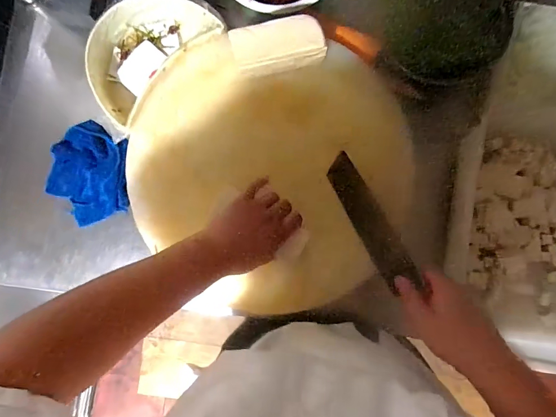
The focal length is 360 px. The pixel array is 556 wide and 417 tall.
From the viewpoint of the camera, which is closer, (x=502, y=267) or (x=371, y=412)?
(x=371, y=412)

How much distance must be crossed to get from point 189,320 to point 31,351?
1.195m

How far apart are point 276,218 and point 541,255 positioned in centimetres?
48.3

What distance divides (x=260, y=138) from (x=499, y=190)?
41.0 centimetres

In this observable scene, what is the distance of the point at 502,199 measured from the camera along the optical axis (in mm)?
598

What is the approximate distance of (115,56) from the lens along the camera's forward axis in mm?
628

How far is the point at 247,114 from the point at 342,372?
0.401 m

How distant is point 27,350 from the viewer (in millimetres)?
315

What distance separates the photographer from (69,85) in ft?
2.102

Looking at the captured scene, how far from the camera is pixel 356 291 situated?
568 mm

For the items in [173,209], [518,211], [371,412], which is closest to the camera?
[371,412]

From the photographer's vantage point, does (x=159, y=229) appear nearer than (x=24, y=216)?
Yes

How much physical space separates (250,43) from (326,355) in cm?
44.7

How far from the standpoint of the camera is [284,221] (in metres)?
0.484

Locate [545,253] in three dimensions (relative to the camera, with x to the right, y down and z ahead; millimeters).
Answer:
(464, 78, 615)

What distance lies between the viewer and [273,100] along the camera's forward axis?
58.5 centimetres

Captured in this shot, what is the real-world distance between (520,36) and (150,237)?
0.711 m

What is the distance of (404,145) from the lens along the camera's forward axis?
0.619m

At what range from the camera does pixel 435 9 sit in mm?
579

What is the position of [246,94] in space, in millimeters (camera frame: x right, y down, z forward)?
(-50, -182, 569)

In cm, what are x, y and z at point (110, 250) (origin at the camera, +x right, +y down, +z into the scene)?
(-30.0, 7.5, 63.5)

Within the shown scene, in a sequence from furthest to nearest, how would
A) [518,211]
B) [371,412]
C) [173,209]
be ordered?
[518,211] → [173,209] → [371,412]
